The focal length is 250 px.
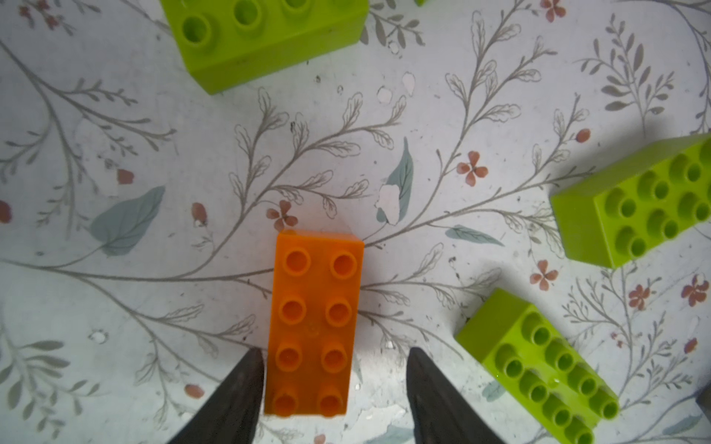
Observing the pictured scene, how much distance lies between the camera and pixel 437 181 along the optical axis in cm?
10.6

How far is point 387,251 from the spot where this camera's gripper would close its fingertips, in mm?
44

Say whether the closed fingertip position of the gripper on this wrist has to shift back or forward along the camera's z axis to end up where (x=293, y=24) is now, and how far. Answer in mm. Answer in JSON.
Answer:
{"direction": "back", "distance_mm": 17}

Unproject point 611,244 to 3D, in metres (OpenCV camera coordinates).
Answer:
(0.108, 0.009, 0.097)

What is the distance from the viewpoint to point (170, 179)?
95mm

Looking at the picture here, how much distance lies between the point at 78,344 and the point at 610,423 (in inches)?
9.79

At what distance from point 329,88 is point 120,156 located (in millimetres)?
82

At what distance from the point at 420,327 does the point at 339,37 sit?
116 millimetres

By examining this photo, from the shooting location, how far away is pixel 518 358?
0.312 feet

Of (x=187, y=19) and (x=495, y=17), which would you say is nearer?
(x=187, y=19)

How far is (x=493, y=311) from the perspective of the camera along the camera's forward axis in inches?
4.21

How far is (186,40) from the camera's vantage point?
0.238 feet

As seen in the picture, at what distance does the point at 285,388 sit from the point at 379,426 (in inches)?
2.28

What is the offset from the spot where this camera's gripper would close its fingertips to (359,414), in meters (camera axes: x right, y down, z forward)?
(0.010, 0.032, 0.017)

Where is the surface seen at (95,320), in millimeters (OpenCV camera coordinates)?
(-95, 37, 97)

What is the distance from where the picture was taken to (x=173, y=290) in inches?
3.89

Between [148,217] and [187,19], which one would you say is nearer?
[187,19]

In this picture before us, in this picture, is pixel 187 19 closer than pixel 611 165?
Yes

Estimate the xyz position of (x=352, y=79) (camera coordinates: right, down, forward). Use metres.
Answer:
(0.006, -0.053, 0.099)

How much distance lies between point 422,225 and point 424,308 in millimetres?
35

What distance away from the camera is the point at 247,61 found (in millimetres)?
82

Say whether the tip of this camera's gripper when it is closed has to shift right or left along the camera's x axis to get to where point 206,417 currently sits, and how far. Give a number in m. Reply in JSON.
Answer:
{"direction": "left", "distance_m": 0.033}

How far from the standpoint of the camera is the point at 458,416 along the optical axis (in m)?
0.061

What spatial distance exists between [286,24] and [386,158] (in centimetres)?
5.5

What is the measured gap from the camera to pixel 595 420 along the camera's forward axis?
106mm
